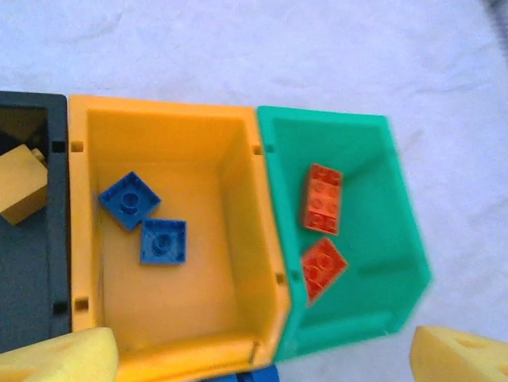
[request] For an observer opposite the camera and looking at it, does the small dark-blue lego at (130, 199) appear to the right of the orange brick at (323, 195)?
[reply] yes
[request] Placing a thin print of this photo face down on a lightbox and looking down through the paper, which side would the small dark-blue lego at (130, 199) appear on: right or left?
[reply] right
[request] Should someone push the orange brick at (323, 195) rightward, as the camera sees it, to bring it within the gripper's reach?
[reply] no
